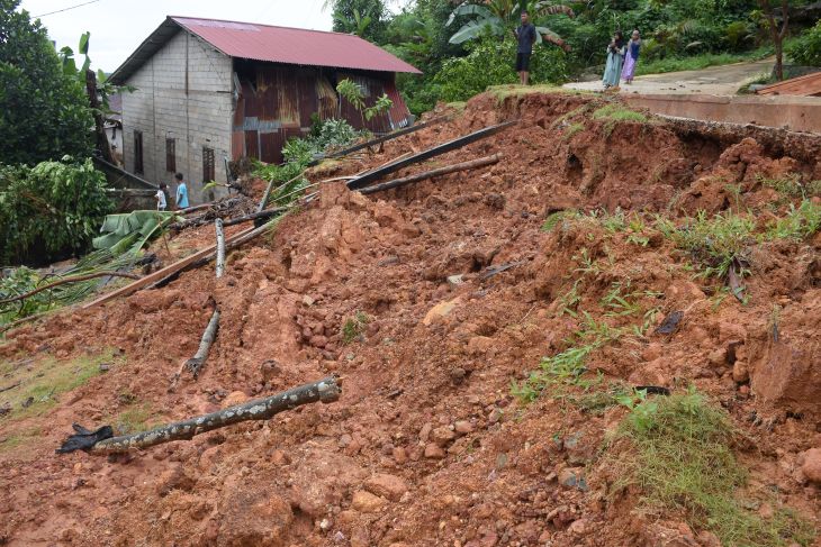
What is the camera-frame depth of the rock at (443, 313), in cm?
478.3
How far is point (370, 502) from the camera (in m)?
3.01
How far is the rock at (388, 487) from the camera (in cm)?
309.8
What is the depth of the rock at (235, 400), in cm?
486.7
